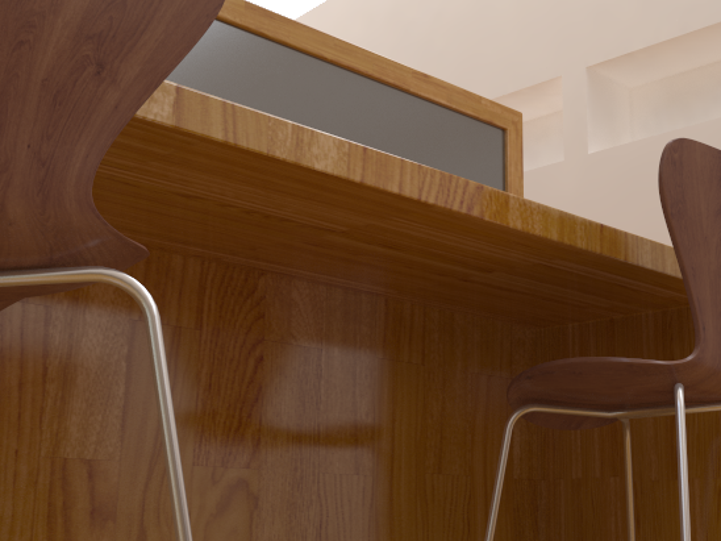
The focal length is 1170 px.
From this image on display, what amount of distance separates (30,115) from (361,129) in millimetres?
1242

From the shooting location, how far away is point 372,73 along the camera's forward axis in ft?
6.95

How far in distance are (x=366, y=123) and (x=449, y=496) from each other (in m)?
0.68

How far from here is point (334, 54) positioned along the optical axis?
6.76ft

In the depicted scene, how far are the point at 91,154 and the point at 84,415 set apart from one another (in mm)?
744

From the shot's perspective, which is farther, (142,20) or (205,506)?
(205,506)

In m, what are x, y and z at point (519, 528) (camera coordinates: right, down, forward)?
(0.29, 0.48, 2.14)

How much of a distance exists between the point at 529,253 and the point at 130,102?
0.85 metres

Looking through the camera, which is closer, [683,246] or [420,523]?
[683,246]

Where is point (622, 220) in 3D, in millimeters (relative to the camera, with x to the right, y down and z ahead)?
(704, -134, 3086)

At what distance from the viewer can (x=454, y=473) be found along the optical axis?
2.05 metres

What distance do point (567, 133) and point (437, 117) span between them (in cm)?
114

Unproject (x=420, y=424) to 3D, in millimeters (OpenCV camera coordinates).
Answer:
(104, 265, 2007)

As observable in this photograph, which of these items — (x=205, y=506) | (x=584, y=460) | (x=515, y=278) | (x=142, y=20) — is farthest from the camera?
(x=584, y=460)

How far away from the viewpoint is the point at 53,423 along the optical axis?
61.1 inches

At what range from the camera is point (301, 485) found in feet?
5.95

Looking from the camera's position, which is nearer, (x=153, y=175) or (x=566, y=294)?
(x=153, y=175)

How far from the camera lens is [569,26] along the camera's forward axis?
3346 millimetres

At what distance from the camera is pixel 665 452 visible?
6.56ft

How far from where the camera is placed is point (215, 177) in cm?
135

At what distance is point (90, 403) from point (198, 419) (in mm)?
172

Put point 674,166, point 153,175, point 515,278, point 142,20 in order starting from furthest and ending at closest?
point 515,278
point 674,166
point 153,175
point 142,20

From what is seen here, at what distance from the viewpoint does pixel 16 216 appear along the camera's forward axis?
0.88m
